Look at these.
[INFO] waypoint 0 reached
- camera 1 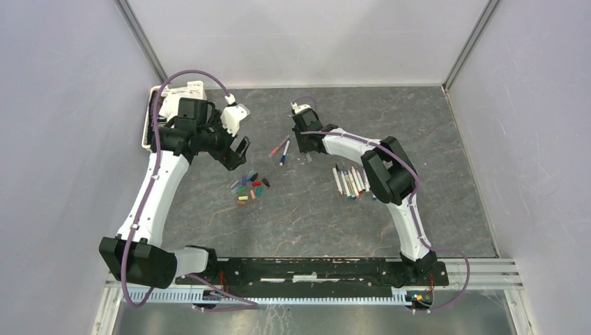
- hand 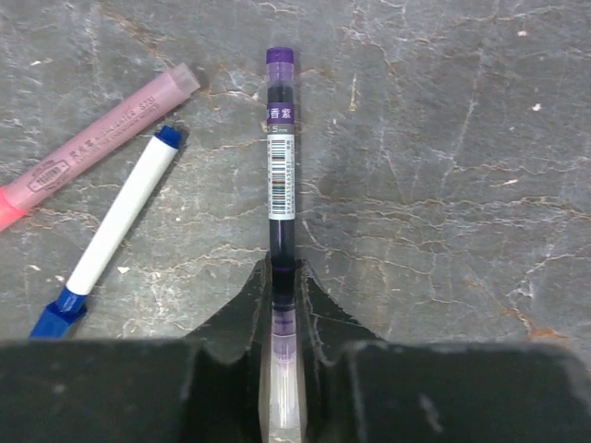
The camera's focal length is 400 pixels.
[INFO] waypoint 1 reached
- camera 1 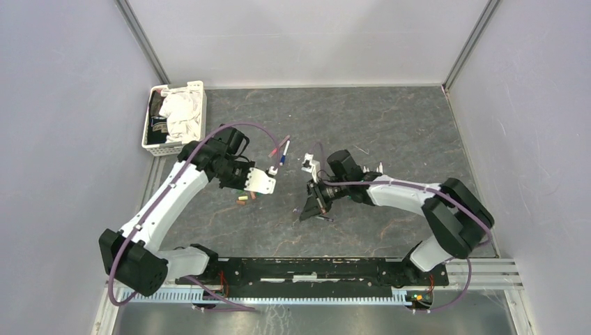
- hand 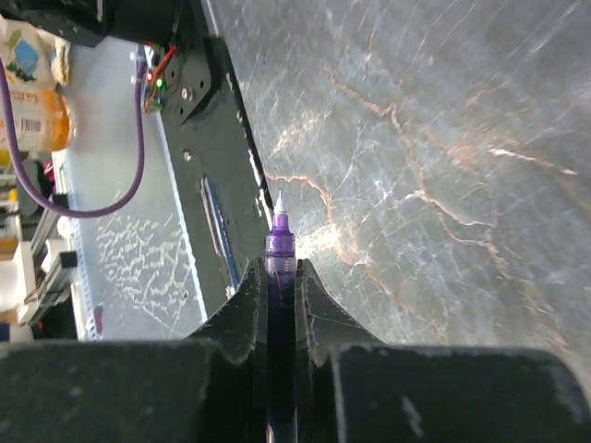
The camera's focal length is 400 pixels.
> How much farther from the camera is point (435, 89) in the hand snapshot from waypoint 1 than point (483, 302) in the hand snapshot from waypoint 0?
0.036 m
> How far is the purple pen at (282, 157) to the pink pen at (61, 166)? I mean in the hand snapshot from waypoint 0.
0.078 m
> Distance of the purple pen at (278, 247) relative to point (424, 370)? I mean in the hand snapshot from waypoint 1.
0.088 m
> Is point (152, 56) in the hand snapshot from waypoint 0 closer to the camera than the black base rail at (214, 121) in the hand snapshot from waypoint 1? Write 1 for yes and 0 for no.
1
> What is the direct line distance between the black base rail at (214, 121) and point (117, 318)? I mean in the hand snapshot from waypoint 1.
0.336 m
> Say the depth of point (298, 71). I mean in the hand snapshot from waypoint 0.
0.142 m
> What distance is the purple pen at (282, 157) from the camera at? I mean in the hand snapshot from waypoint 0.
0.138 m
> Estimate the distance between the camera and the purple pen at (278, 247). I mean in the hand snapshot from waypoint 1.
0.119 m
